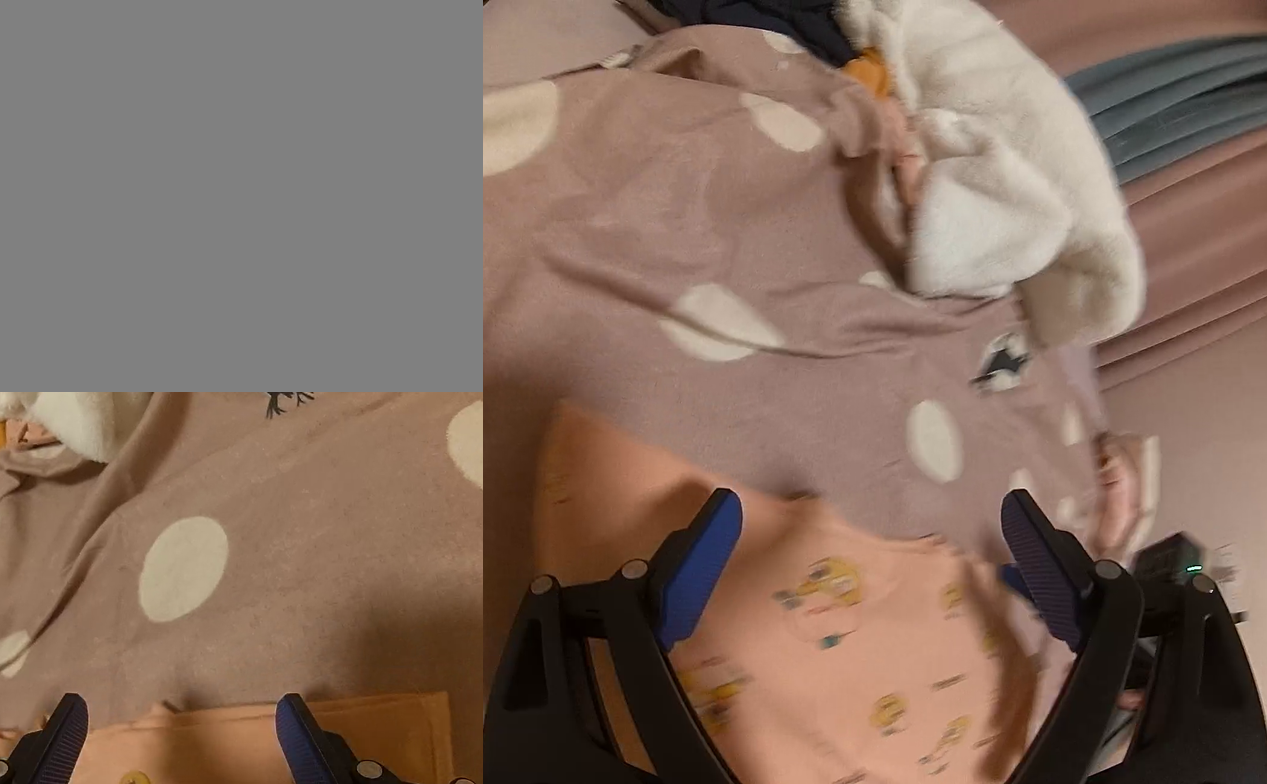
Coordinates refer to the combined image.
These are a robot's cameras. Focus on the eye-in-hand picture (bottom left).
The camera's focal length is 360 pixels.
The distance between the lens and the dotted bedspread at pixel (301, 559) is 0.162 metres.
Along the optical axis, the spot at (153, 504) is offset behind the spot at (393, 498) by 0.075 metres.
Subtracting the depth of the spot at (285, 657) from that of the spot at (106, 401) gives 0.072 metres.
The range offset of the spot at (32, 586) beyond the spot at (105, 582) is 0.044 metres.
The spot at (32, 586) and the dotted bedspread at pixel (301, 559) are 0.232 metres apart.
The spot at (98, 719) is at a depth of 0.181 metres.
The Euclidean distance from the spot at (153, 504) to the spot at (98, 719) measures 0.140 metres.
